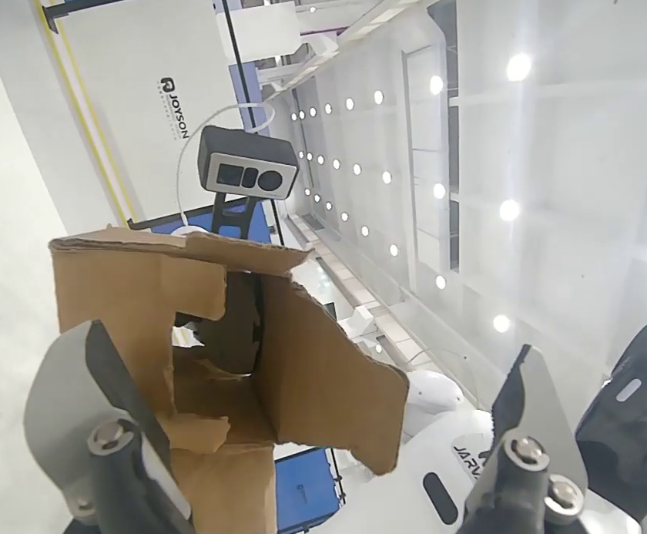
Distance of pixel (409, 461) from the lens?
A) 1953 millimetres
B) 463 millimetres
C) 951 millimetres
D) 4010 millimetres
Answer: B
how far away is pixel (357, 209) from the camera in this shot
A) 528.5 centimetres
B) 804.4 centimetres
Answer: B
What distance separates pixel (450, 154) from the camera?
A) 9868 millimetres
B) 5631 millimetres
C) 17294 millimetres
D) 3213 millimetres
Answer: B
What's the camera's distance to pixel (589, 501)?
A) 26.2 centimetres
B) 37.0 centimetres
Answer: B
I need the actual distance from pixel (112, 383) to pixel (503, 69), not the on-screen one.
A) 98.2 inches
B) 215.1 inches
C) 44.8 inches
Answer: B
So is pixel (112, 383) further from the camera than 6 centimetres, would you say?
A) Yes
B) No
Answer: A
